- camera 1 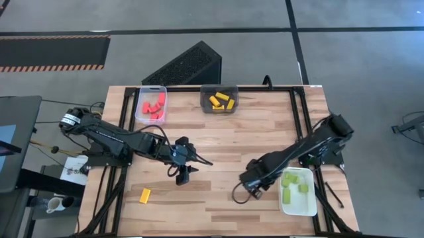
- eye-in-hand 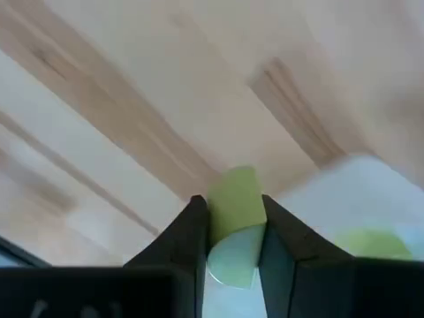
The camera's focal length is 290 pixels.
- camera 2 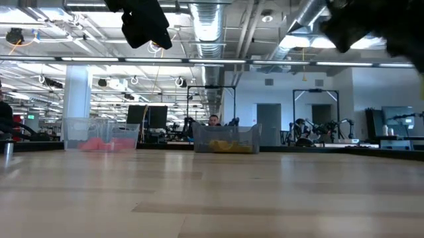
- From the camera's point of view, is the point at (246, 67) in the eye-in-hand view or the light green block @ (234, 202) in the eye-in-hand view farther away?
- the point at (246, 67) in the eye-in-hand view
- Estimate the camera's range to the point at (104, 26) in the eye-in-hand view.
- 15.0 cm
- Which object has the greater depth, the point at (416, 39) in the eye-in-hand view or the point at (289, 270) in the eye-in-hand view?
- the point at (416, 39) in the eye-in-hand view
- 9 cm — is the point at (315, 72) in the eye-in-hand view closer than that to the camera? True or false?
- false
